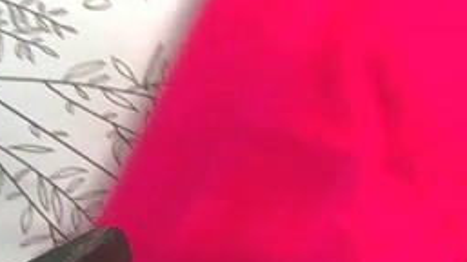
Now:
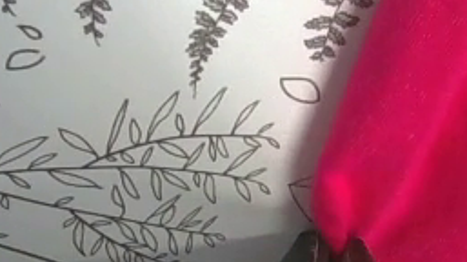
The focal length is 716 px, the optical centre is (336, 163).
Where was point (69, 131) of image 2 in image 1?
[120, 61]
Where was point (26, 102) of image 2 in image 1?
[94, 33]
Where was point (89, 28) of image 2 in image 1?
out of view
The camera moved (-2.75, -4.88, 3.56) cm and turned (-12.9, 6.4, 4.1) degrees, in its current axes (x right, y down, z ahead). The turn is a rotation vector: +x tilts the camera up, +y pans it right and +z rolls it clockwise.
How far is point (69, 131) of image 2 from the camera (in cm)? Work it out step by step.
Same point in image 1: (120, 61)
Lens distortion: small
With the camera's turn undone = (120, 61) rotated by (12.9, -6.4, -4.1) degrees = (-1, -100)
Disparity in y = -100 - 131 = -231 px
Pixels from centre = -100 - 163 = -263 px
Depth = (focal length * move down - pixels from centre * move ahead) / disparity = (716 * (-4.88) - (-263) * 3.56) / (-231) = (-3494.08 - (-936.28)) / (-231) = -2557.8 / (-231) = 11.1 cm
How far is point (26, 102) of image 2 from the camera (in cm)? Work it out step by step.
Same point in image 1: (94, 33)
Lens distortion: small
With the camera's turn undone = (94, 33) rotated by (12.9, -6.4, -4.1) degrees = (-36, -131)
Disparity in y = -131 - 102 = -233 px
Pixels from centre = -131 - 163 = -294 px
Depth = (focal length * move down - pixels from centre * move ahead) / disparity = (716 * (-4.88) - (-294) * 3.56) / (-233) = (-3494.08 - (-1046.64)) / (-233) = -2447.44 / (-233) = 10.5 cm
